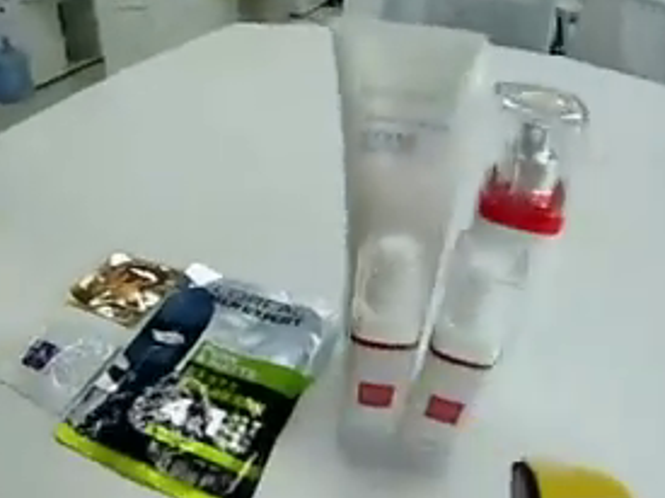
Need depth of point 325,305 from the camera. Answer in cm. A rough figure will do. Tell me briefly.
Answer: Maybe 33 cm.
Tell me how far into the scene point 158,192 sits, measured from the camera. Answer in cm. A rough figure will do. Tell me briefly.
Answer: I'd say 45 cm.
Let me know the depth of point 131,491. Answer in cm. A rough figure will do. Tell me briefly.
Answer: About 21 cm.
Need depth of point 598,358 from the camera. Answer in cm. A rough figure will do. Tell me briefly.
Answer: Point 598,358 sits about 30 cm away.
